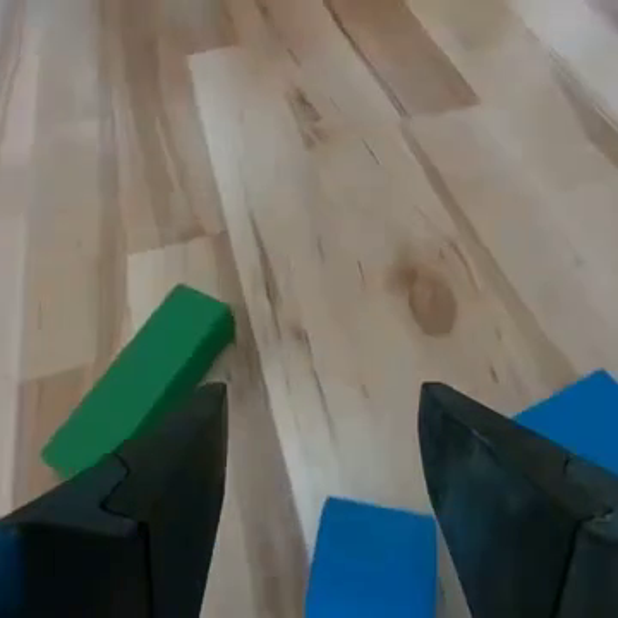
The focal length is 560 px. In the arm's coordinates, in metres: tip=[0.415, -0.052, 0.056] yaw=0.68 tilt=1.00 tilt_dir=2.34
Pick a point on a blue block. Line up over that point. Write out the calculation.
Blue block: pixel (376, 553)
Spot straight below the gripper: (342, 501)
Error right in the picture ≈ 0.007 m
Error up in the picture ≈ -0.015 m
Picture right, in the arm's axes = (cos(yaw), sin(yaw)) = (cos(0.68), sin(0.68)) = (0.778, 0.629)
Picture up, in the arm's axes = (-sin(yaw), cos(yaw)) = (-0.629, 0.778)
Move = error right × picture right + error up × picture up = 0.007 × (0.778, 0.629) + (-0.015) × (-0.629, 0.778) = (0.015, -0.007) m
New position = tip + move = (0.415, -0.052) + (0.015, -0.007) = (0.430, -0.059) m
Distance to move = √(0.015² + (-0.007)²) = 0.017 m
Lined up before the move (within 0.02 m)? 0.017 < 0.02, so yes
